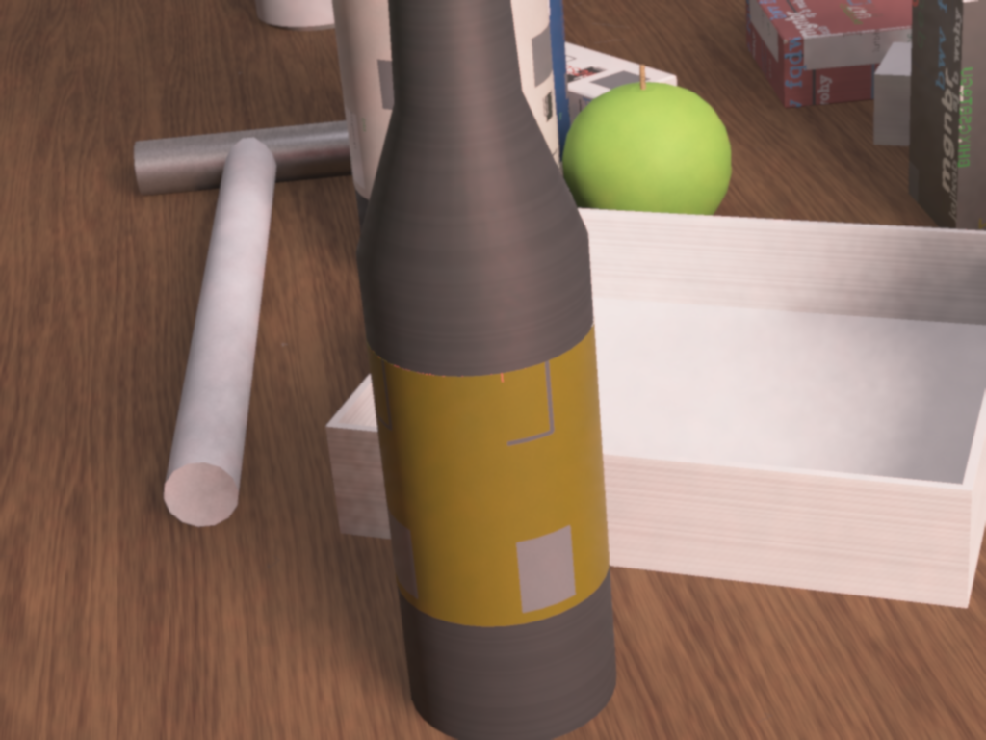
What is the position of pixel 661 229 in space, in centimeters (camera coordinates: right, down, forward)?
(6.7, -5.5, 74.1)

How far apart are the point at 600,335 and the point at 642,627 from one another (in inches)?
7.64

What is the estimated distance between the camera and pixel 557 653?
1.661ft

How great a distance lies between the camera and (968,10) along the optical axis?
74.1 cm

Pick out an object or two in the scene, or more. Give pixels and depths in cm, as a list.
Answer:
- hammer (228, 290): 74.6 cm

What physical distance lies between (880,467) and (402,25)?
26.3 centimetres

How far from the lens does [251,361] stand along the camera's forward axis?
28.01 inches

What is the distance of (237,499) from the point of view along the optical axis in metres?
0.629

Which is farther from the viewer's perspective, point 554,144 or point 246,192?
point 246,192

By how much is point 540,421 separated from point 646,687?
10.4 cm

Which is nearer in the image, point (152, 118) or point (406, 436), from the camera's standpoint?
point (406, 436)

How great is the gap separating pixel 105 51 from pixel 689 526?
688 mm

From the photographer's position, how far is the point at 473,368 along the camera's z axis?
0.463 metres

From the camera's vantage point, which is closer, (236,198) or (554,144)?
(554,144)

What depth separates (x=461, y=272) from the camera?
1.488ft

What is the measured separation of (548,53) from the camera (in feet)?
2.515

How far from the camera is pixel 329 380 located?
0.725 m

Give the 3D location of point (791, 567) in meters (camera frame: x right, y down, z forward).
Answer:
(0.091, 0.060, 0.571)
